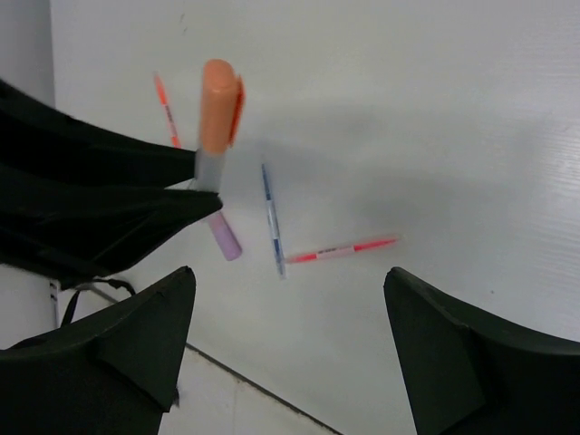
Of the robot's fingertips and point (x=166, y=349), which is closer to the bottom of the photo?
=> Point (x=166, y=349).
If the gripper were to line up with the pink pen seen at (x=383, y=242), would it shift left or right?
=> Right.
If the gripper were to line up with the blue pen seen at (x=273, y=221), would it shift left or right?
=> Left.
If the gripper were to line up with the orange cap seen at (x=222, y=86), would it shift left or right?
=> Left.
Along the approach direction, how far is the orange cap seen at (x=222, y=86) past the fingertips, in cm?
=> Roughly 7.1 centimeters.
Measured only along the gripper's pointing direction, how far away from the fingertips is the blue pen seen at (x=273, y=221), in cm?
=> Roughly 20.9 centimeters.
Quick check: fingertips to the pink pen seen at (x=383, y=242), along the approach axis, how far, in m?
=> Roughly 0.146 meters.
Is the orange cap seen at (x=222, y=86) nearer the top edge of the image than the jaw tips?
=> Yes.
